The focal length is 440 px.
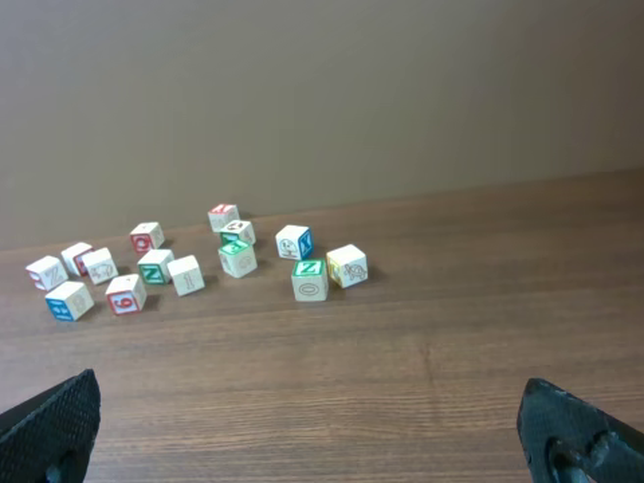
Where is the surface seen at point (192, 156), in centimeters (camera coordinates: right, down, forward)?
(-17.9, -11.8, 59.6)

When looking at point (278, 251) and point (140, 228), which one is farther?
point (140, 228)

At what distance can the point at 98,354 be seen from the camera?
404 millimetres

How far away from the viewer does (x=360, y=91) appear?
1.833 feet

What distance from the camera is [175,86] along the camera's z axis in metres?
0.55

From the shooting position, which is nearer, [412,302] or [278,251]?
[412,302]

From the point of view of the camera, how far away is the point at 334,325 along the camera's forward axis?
0.40 meters

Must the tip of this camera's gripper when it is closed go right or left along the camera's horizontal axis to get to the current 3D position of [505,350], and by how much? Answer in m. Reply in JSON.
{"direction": "right", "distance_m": 0.146}

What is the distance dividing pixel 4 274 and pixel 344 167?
49.3 centimetres

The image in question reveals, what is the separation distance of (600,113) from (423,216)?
27.1 centimetres

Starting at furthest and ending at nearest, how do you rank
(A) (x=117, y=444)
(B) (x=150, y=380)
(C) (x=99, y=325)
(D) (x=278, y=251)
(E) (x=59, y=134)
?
(E) (x=59, y=134) > (D) (x=278, y=251) > (C) (x=99, y=325) > (B) (x=150, y=380) > (A) (x=117, y=444)

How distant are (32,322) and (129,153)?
0.25m

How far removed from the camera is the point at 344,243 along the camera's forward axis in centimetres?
53.2

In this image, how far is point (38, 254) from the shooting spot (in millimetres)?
629

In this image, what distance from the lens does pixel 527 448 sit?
0.09 metres

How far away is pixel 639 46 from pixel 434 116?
25.5 centimetres

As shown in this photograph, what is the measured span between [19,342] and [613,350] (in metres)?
0.54

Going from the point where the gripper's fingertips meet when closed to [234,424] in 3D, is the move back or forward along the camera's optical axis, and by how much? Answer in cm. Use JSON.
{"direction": "forward", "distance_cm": 21.8}

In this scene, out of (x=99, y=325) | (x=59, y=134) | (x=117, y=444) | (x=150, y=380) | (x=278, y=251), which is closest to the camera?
(x=117, y=444)

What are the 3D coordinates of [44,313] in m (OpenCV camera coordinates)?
(-0.313, 0.081, 0.479)

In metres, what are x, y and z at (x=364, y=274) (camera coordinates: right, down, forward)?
(0.043, 0.034, 0.450)

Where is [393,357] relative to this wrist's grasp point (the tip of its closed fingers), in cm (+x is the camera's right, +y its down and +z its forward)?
(6.1, 5.9, 25.7)

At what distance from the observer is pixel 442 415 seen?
0.981 ft

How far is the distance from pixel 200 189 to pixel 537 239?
439 mm

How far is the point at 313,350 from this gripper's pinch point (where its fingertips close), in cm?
28.3

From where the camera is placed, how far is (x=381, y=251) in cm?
50.1

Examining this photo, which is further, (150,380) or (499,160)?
(499,160)
